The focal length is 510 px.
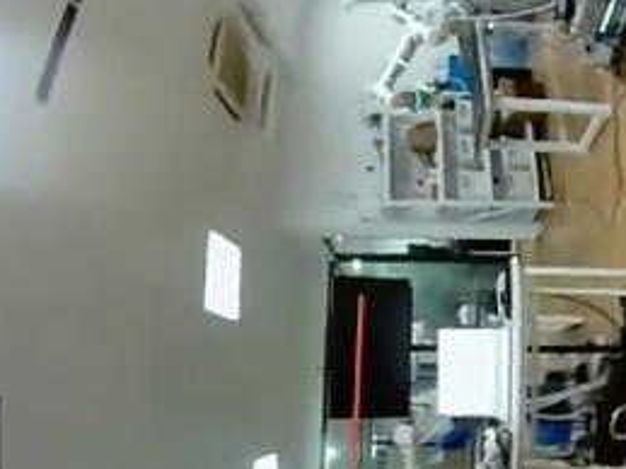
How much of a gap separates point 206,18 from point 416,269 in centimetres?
368.0

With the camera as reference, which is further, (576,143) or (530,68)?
(530,68)

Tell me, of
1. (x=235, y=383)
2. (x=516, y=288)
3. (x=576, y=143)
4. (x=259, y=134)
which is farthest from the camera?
(x=259, y=134)

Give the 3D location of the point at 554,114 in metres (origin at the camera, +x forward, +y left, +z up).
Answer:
(3.762, -1.919, 1.052)

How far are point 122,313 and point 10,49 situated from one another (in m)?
1.475

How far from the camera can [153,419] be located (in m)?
2.747

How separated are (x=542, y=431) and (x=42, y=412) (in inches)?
127.32

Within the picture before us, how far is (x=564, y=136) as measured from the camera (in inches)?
130.91

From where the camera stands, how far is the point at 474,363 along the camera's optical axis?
1.914 metres

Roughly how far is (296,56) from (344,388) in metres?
4.158

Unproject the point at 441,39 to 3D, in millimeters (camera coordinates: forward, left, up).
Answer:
(2434, -625, 1022)

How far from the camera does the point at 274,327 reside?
15.934 ft

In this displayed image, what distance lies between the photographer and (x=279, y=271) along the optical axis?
16.520 ft

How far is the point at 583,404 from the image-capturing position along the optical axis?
2.473 meters

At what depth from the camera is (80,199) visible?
89.97 inches

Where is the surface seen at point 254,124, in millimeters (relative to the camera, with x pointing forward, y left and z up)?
(4484, 519, 993)

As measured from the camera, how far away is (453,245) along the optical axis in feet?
18.962

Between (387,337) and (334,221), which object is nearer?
(387,337)

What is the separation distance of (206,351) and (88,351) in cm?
130.7

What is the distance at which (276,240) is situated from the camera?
16.269 ft

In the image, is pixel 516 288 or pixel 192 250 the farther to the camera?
pixel 192 250

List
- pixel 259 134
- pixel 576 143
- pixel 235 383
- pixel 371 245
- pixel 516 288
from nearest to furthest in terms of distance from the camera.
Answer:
pixel 516 288, pixel 576 143, pixel 235 383, pixel 259 134, pixel 371 245

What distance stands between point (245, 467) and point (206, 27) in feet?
11.664
